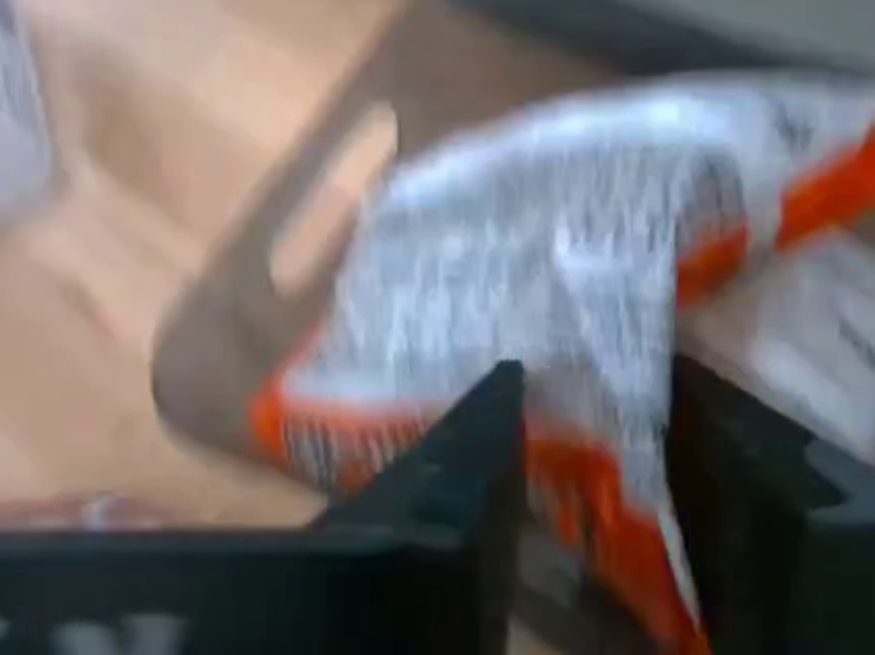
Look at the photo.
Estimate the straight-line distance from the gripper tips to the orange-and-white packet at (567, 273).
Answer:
around 20 mm
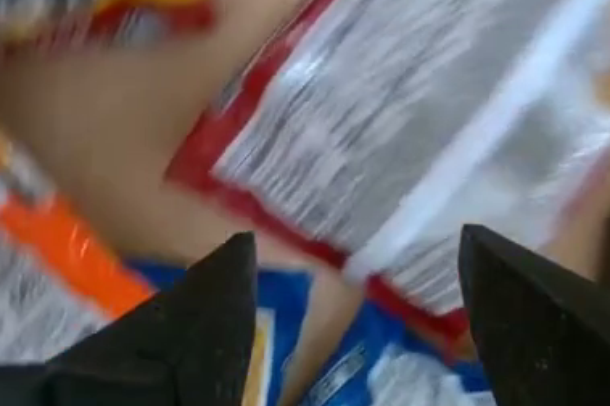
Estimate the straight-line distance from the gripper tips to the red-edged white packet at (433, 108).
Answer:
around 97 mm
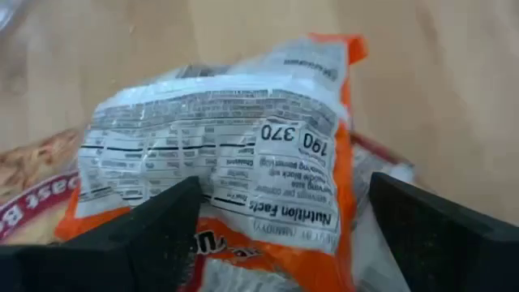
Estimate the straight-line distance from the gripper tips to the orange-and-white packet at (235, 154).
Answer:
around 28 mm
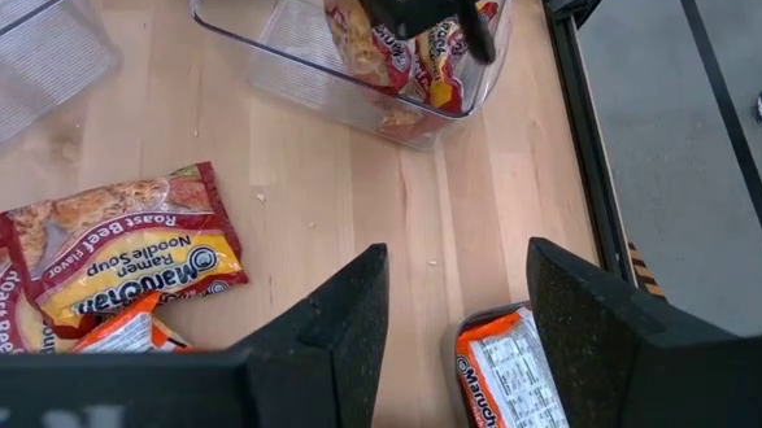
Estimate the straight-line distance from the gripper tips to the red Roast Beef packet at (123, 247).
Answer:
around 290 mm
